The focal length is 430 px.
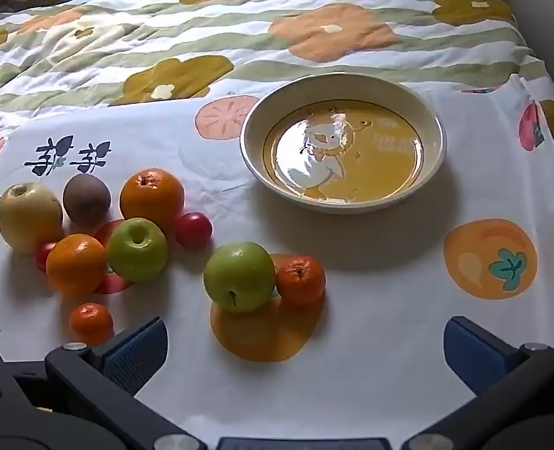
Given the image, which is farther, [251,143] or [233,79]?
[233,79]

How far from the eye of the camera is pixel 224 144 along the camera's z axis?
0.46 meters

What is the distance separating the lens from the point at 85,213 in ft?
1.30

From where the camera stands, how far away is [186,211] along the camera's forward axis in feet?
1.34

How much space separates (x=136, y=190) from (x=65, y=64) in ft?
2.86

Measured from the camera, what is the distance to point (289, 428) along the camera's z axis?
0.915 ft

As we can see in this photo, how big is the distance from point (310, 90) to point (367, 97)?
0.07m

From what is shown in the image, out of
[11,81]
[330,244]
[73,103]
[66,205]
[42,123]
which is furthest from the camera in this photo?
[11,81]

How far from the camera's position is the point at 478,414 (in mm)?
61

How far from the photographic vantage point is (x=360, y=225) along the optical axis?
0.38 metres

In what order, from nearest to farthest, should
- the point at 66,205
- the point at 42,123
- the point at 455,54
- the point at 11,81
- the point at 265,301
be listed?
the point at 265,301 < the point at 66,205 < the point at 42,123 < the point at 455,54 < the point at 11,81

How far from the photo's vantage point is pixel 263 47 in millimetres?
901

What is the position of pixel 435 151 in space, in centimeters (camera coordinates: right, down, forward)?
(14.9, -7.0, 38.7)

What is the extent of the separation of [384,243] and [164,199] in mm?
194

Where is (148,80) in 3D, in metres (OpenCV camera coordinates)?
(-0.287, -0.319, 0.897)

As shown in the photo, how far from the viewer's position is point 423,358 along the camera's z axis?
298 millimetres

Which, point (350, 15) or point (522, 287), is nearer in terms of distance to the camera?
point (522, 287)

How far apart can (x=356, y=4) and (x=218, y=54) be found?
1.291 ft

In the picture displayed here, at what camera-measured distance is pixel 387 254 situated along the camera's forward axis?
0.36 metres

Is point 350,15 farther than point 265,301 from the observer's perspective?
Yes

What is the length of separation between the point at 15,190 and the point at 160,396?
24.9cm

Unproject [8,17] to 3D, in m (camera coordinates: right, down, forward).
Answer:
(-0.997, -0.748, 1.227)

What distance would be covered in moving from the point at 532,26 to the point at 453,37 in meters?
0.42
